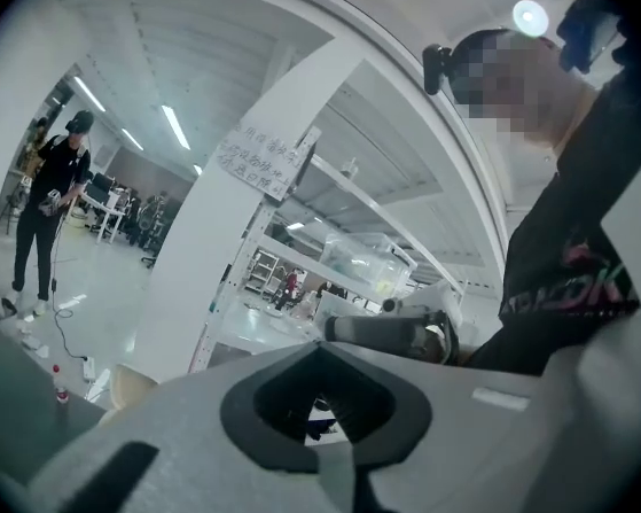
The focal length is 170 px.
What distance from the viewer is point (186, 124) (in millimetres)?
2212

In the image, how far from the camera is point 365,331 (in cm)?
14.4

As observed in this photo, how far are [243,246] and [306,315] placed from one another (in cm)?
81.6

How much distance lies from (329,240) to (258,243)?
0.74m

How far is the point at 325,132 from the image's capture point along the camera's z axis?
1.74m

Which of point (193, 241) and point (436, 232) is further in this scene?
point (436, 232)

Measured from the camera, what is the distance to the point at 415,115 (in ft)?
3.00

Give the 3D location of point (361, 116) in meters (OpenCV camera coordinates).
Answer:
(0.401, -1.326, 1.375)

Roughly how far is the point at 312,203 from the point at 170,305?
1074 millimetres

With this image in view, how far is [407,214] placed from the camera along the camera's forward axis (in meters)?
2.53

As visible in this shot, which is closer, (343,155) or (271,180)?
(271,180)

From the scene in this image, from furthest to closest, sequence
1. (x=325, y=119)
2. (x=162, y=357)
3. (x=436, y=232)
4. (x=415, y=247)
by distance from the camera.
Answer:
(x=436, y=232)
(x=325, y=119)
(x=415, y=247)
(x=162, y=357)

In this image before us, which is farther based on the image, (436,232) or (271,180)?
(436,232)

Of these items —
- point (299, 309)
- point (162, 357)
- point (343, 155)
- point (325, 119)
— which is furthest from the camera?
point (343, 155)

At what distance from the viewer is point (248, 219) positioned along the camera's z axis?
539 millimetres

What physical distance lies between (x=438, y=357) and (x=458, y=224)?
274.2cm

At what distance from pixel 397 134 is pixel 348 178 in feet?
3.63

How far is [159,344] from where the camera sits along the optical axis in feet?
1.36

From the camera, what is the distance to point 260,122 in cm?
52.0

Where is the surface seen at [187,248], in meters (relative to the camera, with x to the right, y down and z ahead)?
(-0.412, -0.027, 0.455)

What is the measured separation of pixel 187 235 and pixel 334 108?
1754 millimetres

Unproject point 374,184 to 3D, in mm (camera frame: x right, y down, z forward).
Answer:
(748, -1000, 2260)

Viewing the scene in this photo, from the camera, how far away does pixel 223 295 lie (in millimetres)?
597
